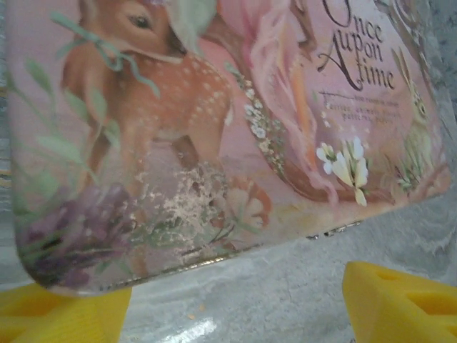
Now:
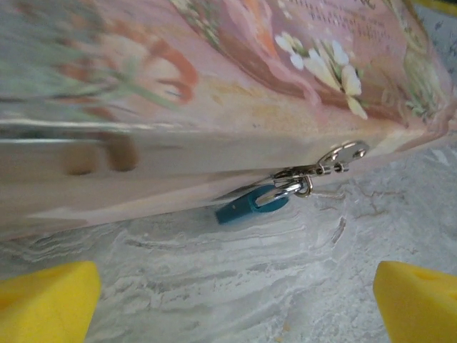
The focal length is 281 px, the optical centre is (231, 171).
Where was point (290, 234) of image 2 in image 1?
hidden
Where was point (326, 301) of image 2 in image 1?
[246, 294]
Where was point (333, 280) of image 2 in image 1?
[259, 277]
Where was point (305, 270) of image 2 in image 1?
[234, 264]
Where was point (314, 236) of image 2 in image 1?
hidden
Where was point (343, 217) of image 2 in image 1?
hidden
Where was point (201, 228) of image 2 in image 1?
hidden
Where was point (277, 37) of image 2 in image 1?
moved
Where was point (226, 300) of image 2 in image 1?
hidden
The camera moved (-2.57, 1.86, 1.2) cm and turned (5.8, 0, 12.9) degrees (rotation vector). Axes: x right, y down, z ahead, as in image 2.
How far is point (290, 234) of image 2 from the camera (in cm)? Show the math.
Match in image 1: hidden, so can't triangulate
Depth ≈ 16.7 cm
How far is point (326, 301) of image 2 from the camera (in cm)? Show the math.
Match in image 1: (246, 294)
Lens distortion: small
With the camera's turn undone = (246, 294) rotated by (-5.8, 0, -12.9) degrees = (279, 322)
Parallax in x = 279 − 326 = -47 px
Pixels from centre = 279 − 231 = 48 px
Depth = (focal length × move right − pixels from centre × move ahead) ÷ parallax = (281 × (-2.57) − 48 × 1.2) ÷ (-47) = (-722.17 − 57.6) ÷ (-47) = -779.77 ÷ (-47) = 16.6 cm
